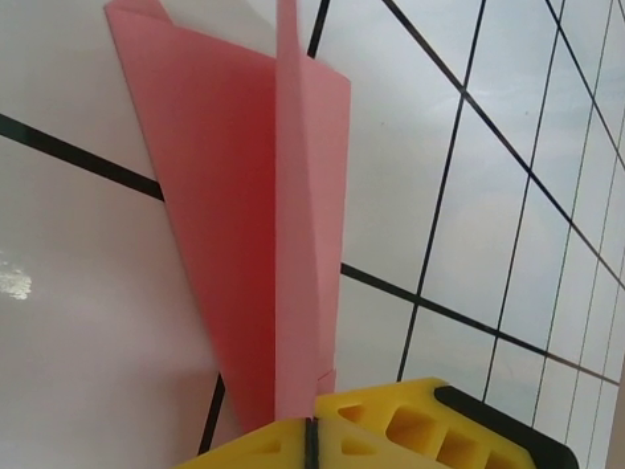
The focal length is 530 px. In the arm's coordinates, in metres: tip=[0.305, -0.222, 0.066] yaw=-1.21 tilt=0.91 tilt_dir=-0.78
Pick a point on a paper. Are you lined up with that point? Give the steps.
Paper: at (249, 175)
Spot straight below the gripper: (135, 372)
Error right in the image: about 0.038 m
Error up in the image: about 0.049 m
Image right, in the arm's axes = (cos(yaw), sin(yaw)) = (cos(-1.21), sin(-1.21)) = (0.353, -0.936)
Image up, in the arm's axes = (-sin(yaw), cos(yaw)) = (0.936, 0.353)
Move = error right * image right + error up * image up = 0.038 * (0.353, -0.936) + 0.049 * (0.936, 0.353) = (0.059, -0.018) m
New position = tip + move = (0.305, -0.222) + (0.059, -0.018) = (0.364, -0.240) m
Length of the move = sqrt(0.059^2 + (-0.018)^2) = 0.062 m
Lined up (within 0.02 m)? 0.062 >= 0.02, so no
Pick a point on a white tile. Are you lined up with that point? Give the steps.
White tile: at (517, 367)
Spot straight below the gripper: (135, 372)
Error right in the image: about 0.266 m
Error up in the image: about -0.069 m
Image right, in the arm's axes = (cos(yaw), sin(yaw)) = (cos(-1.21), sin(-1.21)) = (0.353, -0.936)
Image up, in the arm's axes = (-sin(yaw), cos(yaw)) = (0.936, 0.353)
Move = error right * image right + error up * image up = 0.266 * (0.353, -0.936) + (-0.069) * (0.936, 0.353) = (0.029, -0.273) m
New position = tip + move = (0.305, -0.222) + (0.029, -0.273) = (0.334, -0.495) m
Length of the move = sqrt(0.029^2 + (-0.273)^2) = 0.275 m
Lined up (within 0.02 m)? 0.275 >= 0.02, so no
